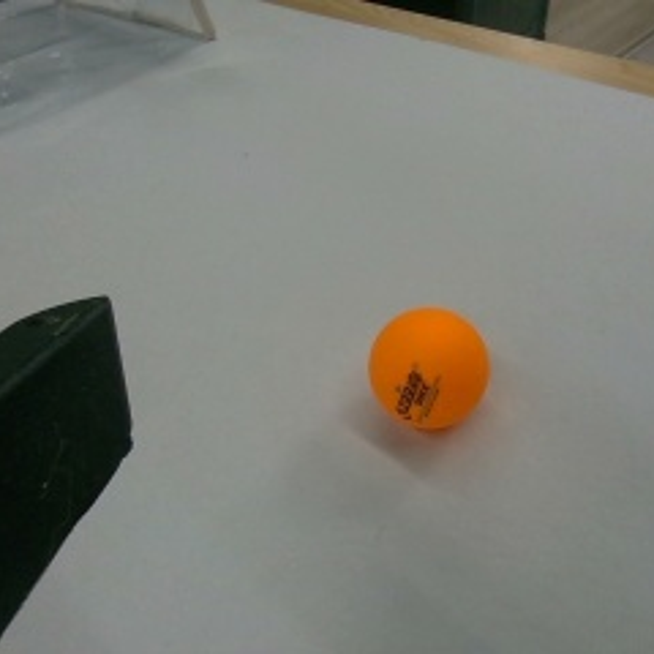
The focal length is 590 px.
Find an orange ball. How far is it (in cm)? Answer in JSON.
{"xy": [429, 352], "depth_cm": 18.1}
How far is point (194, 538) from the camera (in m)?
0.179
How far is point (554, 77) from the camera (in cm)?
40.2
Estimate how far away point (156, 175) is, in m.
0.329
